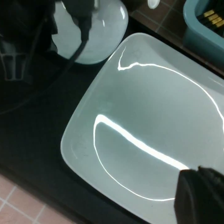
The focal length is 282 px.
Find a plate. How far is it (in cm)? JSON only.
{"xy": [160, 124], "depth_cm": 42.9}
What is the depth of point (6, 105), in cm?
40.4
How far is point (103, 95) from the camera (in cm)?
42.5
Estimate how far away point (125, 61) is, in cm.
43.6
